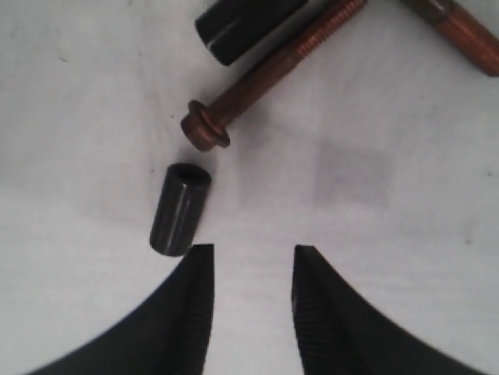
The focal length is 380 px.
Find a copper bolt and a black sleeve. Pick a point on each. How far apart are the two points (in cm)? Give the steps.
Copper bolt: at (265, 74), depth ~ 13.1 cm
Black sleeve: at (181, 208), depth ~ 15.1 cm
Difference across the image ~ 5.7 cm
Depth difference = 15.1 - 13.1 = 2.0 cm
Distance = sqrt(difference across the image**2 + depth difference**2) = sqrt(5.7**2 + 2.0**2) = 6.0 cm
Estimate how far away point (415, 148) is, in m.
0.142
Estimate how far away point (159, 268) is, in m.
0.183
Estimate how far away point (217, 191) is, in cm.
16.5
